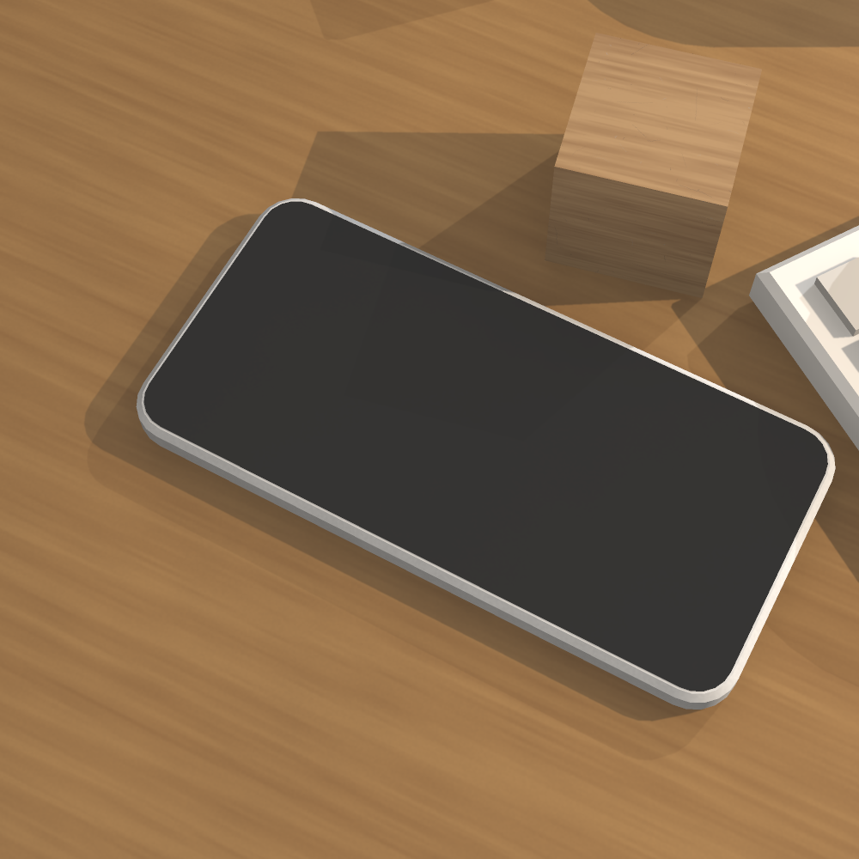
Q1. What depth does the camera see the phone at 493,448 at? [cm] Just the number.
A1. 36.5

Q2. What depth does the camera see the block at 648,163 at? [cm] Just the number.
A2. 36.1

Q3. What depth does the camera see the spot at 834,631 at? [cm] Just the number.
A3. 35.4

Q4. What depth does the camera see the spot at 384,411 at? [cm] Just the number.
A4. 36.9

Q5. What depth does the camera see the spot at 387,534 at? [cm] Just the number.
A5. 35.6

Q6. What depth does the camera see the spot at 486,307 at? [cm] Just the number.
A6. 38.1

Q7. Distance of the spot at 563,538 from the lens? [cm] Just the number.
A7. 35.5

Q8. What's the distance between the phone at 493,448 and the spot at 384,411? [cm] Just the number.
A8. 2.7

